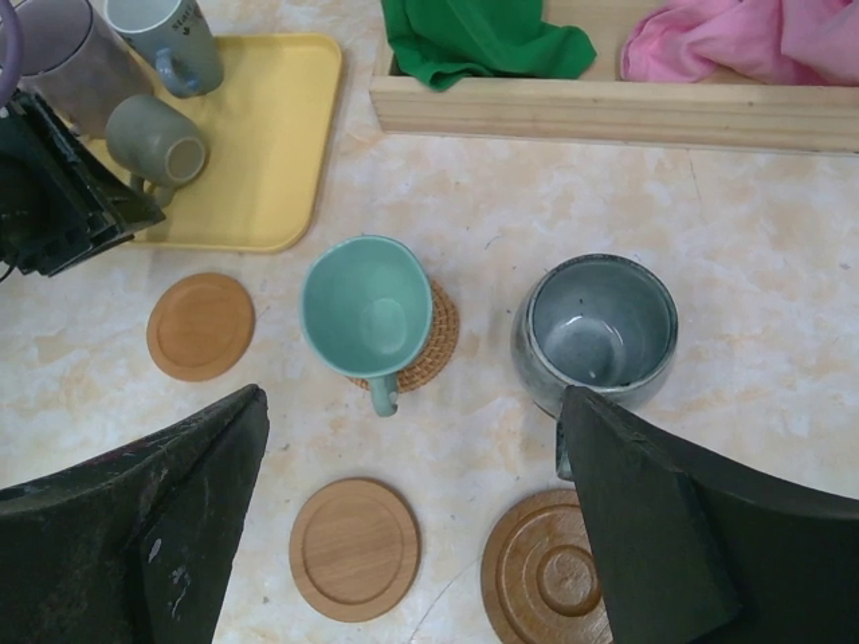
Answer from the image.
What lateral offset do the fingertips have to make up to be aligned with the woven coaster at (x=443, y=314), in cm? right 1.5 centimeters
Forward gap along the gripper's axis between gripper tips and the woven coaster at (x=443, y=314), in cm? 17.7 centimeters
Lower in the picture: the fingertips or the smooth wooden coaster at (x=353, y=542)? the smooth wooden coaster at (x=353, y=542)
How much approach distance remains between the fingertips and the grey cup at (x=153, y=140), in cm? 29.9 centimeters
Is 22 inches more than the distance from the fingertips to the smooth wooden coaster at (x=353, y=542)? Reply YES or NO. YES
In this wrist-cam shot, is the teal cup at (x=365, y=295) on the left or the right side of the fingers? left
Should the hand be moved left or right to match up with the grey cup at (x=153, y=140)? left
